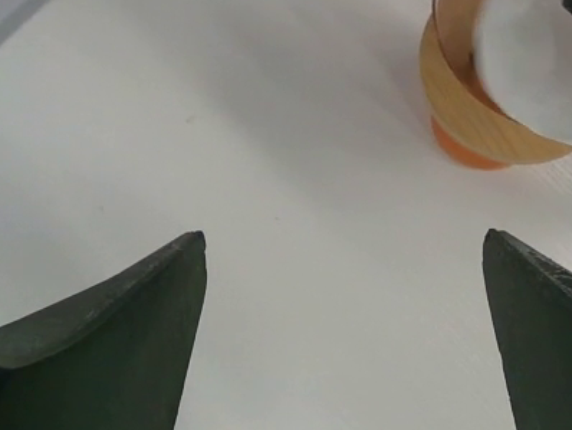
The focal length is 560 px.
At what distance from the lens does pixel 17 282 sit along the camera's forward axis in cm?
50.7

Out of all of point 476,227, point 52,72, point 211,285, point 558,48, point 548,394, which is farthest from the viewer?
point 52,72

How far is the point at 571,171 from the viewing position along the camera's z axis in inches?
16.68

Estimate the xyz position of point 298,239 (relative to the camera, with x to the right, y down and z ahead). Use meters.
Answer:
(0.011, 0.019, 0.463)

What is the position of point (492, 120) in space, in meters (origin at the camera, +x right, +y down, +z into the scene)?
(0.117, -0.054, 0.305)

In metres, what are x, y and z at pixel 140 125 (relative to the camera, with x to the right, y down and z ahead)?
(-0.125, -0.078, 0.496)

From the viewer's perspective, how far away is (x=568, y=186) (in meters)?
0.42

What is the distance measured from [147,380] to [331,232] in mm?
351

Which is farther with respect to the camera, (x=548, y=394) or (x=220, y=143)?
(x=220, y=143)

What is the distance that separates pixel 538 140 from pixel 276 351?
265mm

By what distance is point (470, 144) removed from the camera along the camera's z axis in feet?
1.01

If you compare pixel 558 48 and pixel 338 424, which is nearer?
pixel 558 48

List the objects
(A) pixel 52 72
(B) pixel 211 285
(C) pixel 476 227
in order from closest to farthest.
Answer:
1. (C) pixel 476 227
2. (B) pixel 211 285
3. (A) pixel 52 72

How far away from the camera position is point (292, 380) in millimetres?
456

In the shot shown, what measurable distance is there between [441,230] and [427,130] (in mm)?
83

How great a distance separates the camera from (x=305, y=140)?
1.534 feet

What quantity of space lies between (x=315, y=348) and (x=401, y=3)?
0.968 ft

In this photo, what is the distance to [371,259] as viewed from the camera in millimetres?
450

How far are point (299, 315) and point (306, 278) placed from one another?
0.03 m

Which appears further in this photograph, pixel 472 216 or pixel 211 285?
pixel 211 285

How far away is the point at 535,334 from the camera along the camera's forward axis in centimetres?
10.7

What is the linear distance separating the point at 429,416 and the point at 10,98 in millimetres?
448

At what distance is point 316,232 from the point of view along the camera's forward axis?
1.511ft
